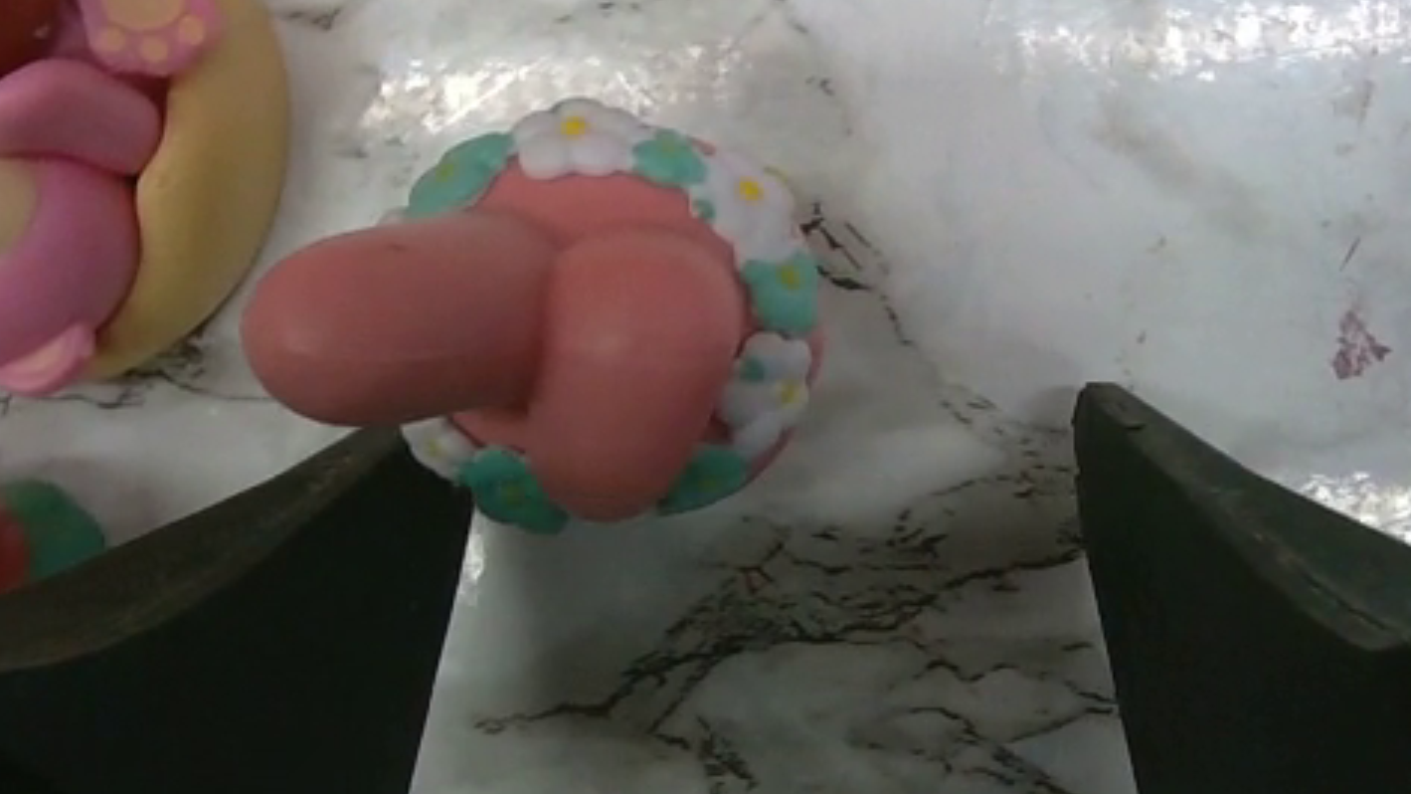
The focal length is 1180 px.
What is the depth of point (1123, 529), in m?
0.13
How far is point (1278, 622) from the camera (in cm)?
8.6
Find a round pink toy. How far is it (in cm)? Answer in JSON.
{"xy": [583, 311], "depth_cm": 9.1}
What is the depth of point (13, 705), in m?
0.07
